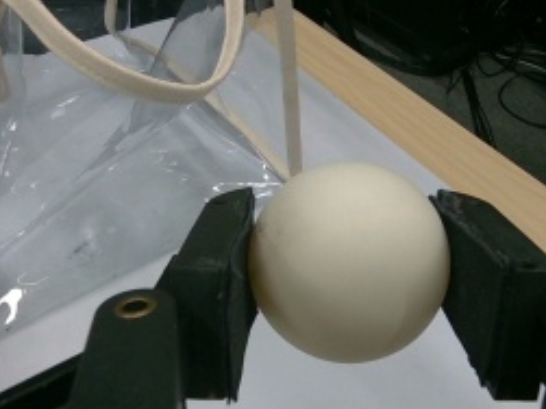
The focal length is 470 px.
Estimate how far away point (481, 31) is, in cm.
163.1
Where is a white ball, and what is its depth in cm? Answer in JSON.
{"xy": [349, 259], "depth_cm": 8.2}
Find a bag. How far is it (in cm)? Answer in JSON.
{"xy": [57, 118], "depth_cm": 39.7}
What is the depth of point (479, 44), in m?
1.66
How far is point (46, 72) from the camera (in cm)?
43.4
